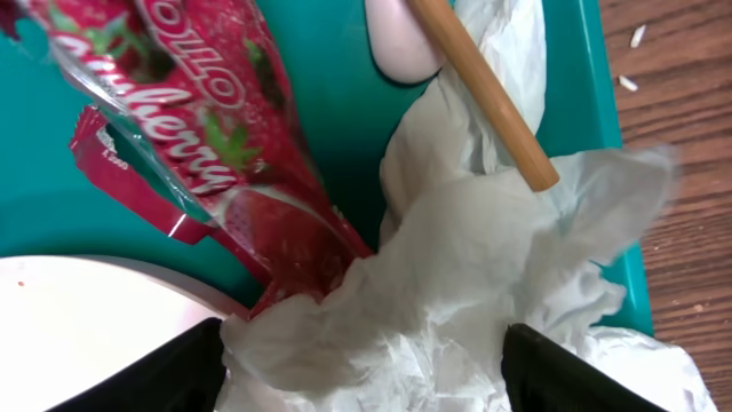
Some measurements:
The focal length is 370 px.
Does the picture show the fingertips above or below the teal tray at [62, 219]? below
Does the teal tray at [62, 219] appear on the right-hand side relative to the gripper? no
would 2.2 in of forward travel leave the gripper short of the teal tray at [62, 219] no
